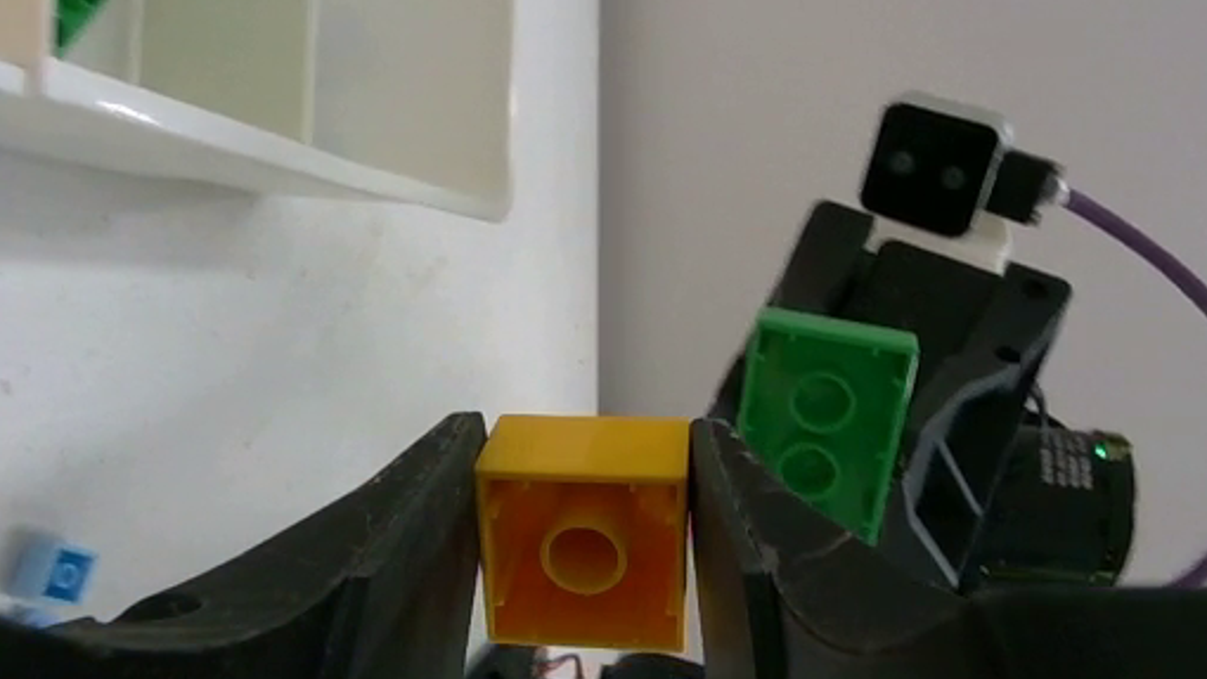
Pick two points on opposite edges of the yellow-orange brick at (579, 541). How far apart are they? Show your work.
Real size ~ 3.5 cm
Edge pixels: (578, 645), (582, 418)
Apparent size = sqrt((582 - 578)**2 + (645 - 418)**2) = 227 px
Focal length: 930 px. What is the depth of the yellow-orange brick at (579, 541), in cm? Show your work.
Distance from the camera = focal length * real size / apparent size = 930 * 3.5 / 227 = 14.3 cm
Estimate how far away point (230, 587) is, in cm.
7.9
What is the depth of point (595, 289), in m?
0.755
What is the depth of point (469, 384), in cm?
53.2
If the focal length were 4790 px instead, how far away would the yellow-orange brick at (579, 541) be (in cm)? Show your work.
Distance from the camera = focal length * real size / apparent size = 4790 * 3.5 / 227 = 73.9 cm
